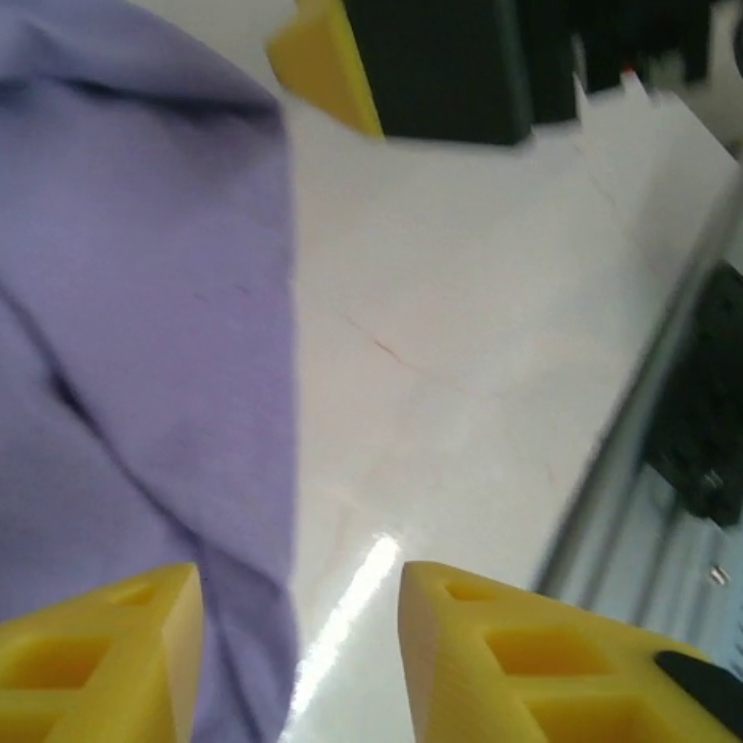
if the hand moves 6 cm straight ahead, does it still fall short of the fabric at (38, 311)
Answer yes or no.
yes

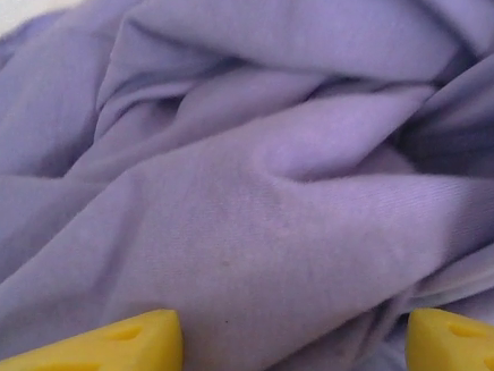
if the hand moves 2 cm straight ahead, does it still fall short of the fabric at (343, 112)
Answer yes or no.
yes

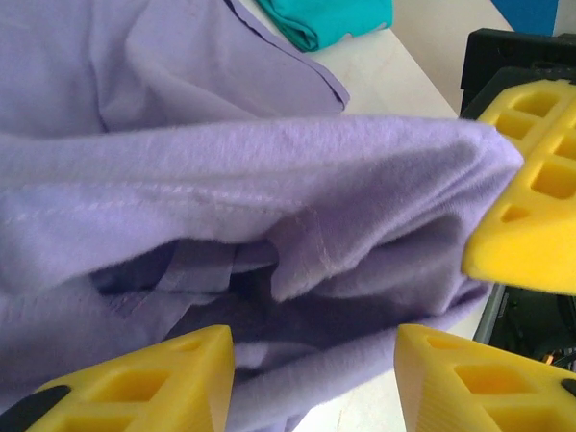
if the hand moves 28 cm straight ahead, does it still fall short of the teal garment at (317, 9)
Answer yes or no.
yes

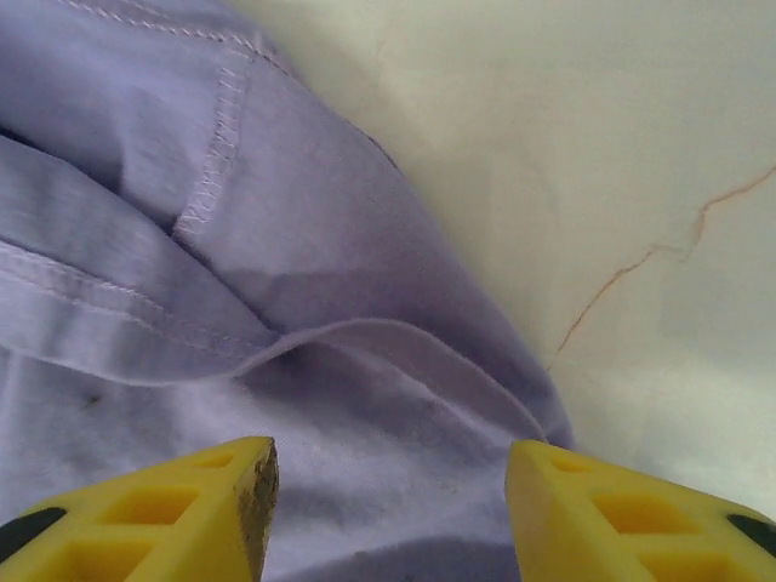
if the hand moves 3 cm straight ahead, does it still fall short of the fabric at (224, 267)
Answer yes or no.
yes

